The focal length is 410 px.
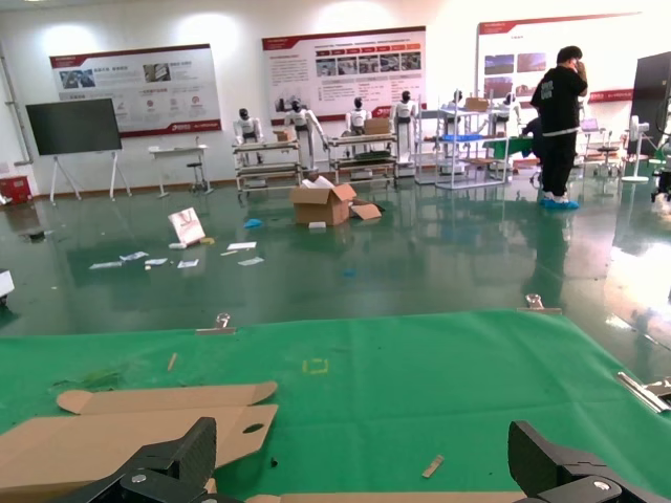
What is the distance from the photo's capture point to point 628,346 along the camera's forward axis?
2.01 metres

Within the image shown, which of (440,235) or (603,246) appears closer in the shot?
(603,246)

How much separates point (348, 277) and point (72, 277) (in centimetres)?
230.7

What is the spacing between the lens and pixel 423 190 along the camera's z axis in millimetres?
6154

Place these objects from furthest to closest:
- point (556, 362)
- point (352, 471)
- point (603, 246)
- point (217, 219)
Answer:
point (217, 219) > point (603, 246) > point (556, 362) > point (352, 471)

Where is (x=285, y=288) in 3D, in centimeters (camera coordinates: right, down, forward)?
(-37.2, 24.7, 294.7)

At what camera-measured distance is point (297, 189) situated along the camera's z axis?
430.8 centimetres

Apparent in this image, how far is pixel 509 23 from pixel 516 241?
3.83 m

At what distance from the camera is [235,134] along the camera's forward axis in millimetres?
6493

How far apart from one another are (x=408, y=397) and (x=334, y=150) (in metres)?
6.44

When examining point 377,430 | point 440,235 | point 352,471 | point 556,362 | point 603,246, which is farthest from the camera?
point 440,235

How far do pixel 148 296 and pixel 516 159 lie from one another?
6.14m

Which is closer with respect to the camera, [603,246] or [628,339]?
[628,339]

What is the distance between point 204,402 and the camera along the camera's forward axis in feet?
1.84

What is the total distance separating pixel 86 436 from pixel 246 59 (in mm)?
6499

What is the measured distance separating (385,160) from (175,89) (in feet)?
11.19

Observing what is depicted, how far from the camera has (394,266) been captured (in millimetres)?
3247

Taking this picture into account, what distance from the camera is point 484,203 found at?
516.8 centimetres

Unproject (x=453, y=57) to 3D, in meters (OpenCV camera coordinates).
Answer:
(1.708, -2.913, 6.026)

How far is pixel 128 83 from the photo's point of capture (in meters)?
6.15

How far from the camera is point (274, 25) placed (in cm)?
595.2

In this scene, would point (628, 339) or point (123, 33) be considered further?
point (123, 33)

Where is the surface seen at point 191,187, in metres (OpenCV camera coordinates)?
(-2.440, -1.120, 6.833)
